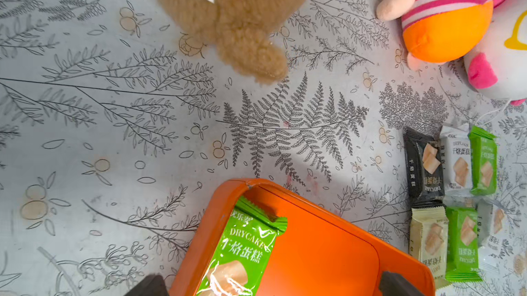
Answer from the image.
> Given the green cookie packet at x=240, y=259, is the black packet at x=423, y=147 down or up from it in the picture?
up
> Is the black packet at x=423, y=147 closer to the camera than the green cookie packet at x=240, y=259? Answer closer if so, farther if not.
farther
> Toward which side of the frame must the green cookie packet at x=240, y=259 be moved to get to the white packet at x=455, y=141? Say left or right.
right
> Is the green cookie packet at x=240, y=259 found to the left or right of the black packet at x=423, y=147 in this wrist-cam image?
left
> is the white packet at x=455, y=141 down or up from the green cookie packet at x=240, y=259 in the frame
up
